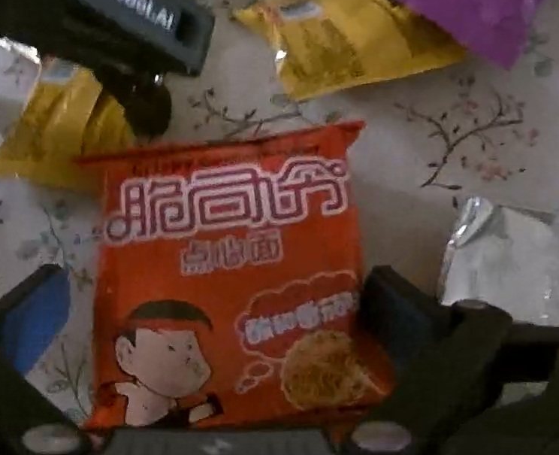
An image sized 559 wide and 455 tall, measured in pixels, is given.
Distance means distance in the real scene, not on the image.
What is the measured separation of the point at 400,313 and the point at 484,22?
11.9 centimetres

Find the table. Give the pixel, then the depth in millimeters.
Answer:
(487, 126), 196 millimeters

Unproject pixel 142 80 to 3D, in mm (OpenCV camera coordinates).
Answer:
(-40, -43, 157)

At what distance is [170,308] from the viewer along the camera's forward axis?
0.119 m

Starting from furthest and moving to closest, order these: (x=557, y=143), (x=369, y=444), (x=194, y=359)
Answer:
(x=557, y=143) → (x=194, y=359) → (x=369, y=444)

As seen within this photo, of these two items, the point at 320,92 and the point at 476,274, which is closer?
the point at 476,274

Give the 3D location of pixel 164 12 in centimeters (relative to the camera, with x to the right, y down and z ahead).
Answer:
(-2.9, -5.4, 13.3)

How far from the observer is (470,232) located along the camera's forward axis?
15.2 centimetres

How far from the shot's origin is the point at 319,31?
0.650ft

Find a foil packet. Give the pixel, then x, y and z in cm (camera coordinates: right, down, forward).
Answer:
[539, 262], at (7.2, 1.1, 14.4)

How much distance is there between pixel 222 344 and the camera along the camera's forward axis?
4.63 inches

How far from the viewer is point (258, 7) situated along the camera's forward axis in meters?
0.232

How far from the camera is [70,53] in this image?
14.0cm

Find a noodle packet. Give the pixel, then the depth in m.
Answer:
(231, 284), 0.121 m

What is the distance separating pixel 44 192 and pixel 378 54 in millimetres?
138

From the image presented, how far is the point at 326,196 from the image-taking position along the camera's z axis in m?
0.129

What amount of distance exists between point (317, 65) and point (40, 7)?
0.336 feet

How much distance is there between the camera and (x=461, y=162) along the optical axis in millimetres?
191

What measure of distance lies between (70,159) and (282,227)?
105 mm

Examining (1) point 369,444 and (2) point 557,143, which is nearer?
(1) point 369,444
